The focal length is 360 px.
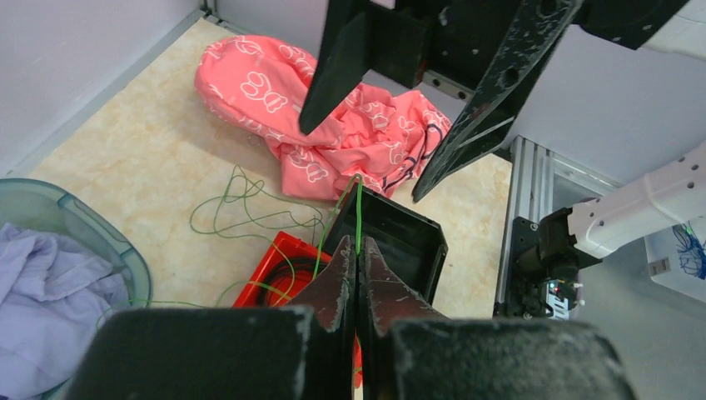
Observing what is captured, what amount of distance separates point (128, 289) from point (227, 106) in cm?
26.8

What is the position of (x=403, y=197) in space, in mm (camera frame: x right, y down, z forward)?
(78, -4, 633)

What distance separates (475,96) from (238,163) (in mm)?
474

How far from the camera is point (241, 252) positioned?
516mm

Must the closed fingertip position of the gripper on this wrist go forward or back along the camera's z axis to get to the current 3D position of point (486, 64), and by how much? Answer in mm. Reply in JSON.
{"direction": "forward", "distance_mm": 61}

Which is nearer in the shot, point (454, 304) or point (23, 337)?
point (23, 337)

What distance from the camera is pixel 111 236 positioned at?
1.312ft

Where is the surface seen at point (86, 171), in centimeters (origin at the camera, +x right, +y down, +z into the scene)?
(-39.2, -4.1, 51.1)

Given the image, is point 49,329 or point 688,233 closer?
point 49,329

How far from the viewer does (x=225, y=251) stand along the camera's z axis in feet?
1.674

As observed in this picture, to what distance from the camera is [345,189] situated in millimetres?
553

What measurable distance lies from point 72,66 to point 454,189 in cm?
65.0

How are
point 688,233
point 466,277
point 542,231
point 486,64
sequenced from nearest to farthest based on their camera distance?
1. point 486,64
2. point 542,231
3. point 466,277
4. point 688,233

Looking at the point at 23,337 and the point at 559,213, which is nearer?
the point at 23,337

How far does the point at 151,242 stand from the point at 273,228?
0.166 metres

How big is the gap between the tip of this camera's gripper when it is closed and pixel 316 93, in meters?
0.113

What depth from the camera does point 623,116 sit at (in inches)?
26.96

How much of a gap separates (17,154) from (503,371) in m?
0.684

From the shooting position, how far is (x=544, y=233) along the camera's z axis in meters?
0.541

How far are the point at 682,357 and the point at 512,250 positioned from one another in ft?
1.147

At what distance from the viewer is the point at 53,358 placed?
367mm

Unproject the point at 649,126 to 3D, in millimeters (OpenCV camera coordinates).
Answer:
(559, -142, 683)

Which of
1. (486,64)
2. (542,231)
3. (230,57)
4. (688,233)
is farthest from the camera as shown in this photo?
(688,233)

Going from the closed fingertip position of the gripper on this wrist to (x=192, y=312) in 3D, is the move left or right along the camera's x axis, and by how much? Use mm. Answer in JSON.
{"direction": "left", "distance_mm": 16}

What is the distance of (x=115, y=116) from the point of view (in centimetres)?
56.5

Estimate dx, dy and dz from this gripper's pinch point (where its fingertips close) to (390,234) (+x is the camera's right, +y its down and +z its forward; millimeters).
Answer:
(51, 37, 435)

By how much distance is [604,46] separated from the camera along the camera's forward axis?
0.602 metres
